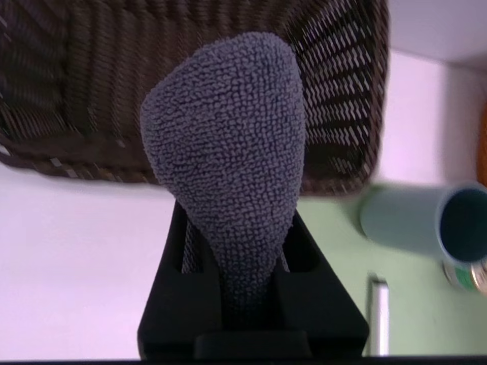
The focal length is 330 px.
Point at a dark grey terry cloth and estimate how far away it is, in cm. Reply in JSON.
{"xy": [223, 114], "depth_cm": 7.5}
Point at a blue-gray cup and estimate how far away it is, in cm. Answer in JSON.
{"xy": [426, 227], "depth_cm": 28.1}
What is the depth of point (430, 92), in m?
0.416
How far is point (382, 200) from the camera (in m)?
0.344
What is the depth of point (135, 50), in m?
0.323
